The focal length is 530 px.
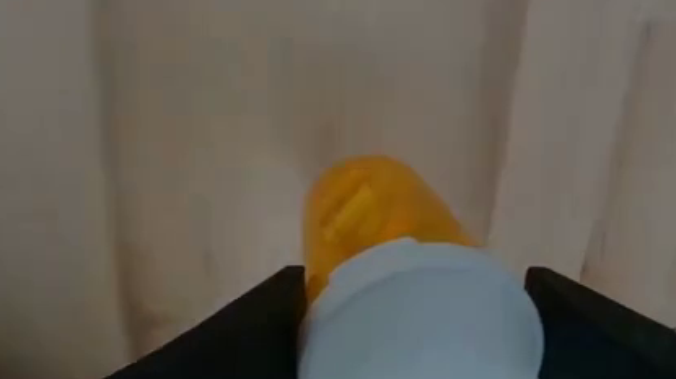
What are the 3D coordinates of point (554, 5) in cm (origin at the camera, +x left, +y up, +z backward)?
(-7.5, 6.3, -17.8)

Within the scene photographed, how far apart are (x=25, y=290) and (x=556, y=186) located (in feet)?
0.648

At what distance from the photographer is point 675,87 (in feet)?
0.641

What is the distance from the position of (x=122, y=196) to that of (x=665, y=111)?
20.3 centimetres

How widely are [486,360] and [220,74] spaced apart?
0.123m

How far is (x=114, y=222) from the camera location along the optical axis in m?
0.183

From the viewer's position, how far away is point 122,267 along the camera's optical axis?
18.9cm

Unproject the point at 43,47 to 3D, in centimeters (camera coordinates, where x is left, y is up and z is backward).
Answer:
(8.7, 4.2, -16.3)

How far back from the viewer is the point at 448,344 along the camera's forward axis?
87 millimetres

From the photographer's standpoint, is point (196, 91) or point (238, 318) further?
point (196, 91)

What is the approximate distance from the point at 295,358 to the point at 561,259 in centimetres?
16.0

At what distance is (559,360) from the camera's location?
0.287 ft

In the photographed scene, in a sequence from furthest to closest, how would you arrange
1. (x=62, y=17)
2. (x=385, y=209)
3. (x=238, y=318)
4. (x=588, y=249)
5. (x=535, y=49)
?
(x=588, y=249) → (x=535, y=49) → (x=62, y=17) → (x=385, y=209) → (x=238, y=318)

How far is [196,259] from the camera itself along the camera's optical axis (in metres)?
0.192

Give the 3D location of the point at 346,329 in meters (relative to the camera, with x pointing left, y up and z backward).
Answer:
(-0.001, -0.023, -0.085)

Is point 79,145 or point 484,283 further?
point 79,145

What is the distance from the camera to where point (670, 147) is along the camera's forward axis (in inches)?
8.04

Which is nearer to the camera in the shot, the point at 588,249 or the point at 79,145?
the point at 79,145

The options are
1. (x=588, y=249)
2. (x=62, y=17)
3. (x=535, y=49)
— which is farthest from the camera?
(x=588, y=249)

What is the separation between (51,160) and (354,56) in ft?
0.336

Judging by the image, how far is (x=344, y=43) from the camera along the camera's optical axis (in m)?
0.173

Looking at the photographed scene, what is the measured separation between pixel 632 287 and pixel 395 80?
146mm

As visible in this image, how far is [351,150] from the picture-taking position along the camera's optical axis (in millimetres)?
186
